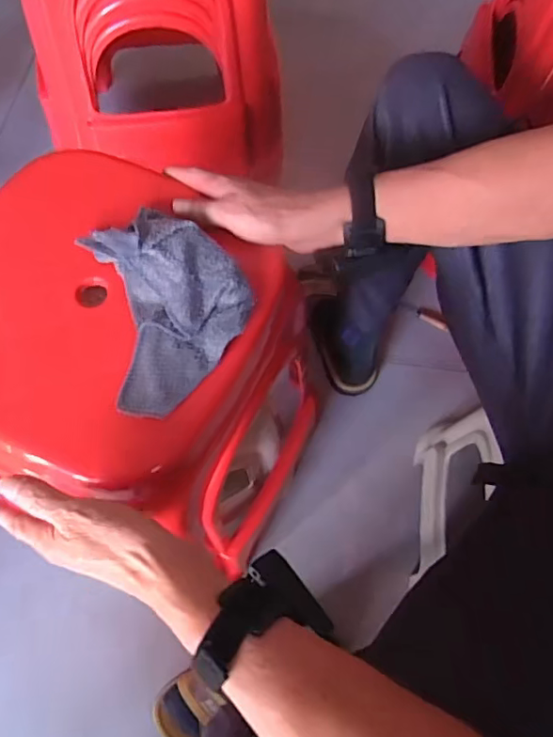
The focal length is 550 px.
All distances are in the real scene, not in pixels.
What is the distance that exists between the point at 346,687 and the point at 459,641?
135 millimetres

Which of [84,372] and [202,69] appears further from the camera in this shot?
[202,69]

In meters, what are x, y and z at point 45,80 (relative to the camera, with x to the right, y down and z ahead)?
(-0.337, -0.421, 0.806)

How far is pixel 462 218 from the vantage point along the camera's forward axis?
464 mm

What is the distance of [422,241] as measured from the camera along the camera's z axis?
0.485 metres

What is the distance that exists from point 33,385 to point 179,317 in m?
0.129

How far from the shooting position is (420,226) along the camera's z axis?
0.473 metres

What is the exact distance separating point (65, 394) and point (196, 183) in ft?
0.745

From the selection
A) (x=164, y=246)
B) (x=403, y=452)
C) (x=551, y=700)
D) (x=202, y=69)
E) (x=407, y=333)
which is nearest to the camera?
(x=551, y=700)

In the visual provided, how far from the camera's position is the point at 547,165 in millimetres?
426

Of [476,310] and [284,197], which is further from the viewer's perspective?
[476,310]

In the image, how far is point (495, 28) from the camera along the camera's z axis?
0.846 meters

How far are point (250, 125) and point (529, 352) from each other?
0.599 m

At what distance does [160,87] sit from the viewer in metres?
1.150

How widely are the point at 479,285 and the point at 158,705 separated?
0.653 m

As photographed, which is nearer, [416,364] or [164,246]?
[164,246]

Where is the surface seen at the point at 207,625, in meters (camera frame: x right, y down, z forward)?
(-0.042, 0.155, 0.331)

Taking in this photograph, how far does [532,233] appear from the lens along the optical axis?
465 mm

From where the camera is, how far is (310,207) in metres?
0.469

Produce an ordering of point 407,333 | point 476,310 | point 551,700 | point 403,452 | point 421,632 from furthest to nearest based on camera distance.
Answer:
point 407,333, point 403,452, point 476,310, point 421,632, point 551,700

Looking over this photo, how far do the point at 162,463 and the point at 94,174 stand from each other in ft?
0.938

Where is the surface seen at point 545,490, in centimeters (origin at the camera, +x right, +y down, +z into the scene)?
(22.9, 10.3, 46.8)

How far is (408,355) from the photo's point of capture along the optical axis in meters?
0.960
